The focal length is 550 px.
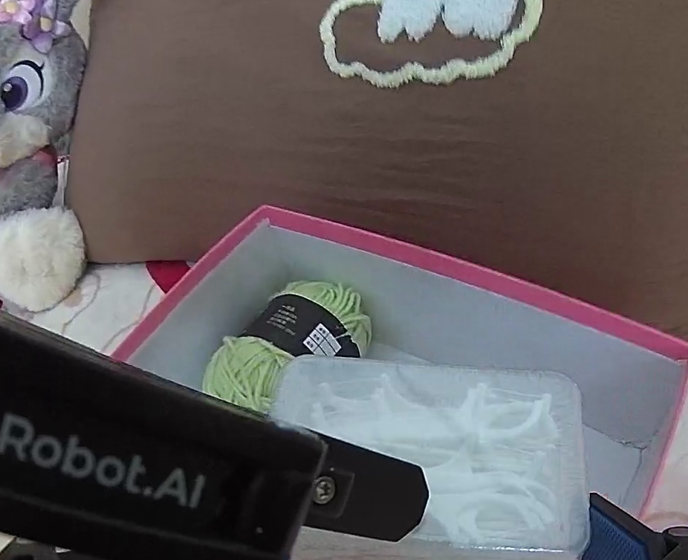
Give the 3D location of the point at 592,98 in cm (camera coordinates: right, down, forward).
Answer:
(13.3, -10.6, 27.4)

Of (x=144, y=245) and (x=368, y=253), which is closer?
(x=368, y=253)

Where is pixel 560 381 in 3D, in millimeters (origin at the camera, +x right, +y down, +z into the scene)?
(57, 26, 137)

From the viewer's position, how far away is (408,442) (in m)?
0.133

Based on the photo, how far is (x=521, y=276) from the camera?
1.139 ft

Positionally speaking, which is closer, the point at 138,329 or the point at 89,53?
the point at 138,329

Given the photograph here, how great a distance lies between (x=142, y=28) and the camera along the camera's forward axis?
0.463m

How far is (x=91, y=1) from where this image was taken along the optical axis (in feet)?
1.694

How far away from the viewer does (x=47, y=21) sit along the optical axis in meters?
0.467

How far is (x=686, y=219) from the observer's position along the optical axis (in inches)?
11.27

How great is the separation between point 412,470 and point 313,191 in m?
0.310

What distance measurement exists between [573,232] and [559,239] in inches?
0.41

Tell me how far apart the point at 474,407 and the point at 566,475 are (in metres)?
0.030

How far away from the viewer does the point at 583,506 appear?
112 mm

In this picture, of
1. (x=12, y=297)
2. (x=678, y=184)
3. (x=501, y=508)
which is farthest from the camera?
(x=12, y=297)

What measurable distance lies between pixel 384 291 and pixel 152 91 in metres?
0.286

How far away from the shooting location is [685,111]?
0.838 feet

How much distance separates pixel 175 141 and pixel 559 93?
1.012 ft

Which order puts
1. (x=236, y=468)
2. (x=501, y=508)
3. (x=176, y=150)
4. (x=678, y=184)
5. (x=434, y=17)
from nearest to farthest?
(x=236, y=468) < (x=501, y=508) < (x=678, y=184) < (x=434, y=17) < (x=176, y=150)

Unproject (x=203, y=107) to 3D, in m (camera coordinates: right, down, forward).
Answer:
(-0.115, -0.142, 0.426)

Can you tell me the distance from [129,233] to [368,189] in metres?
0.267

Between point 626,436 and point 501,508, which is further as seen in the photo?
point 626,436

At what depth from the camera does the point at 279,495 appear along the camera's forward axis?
63 millimetres
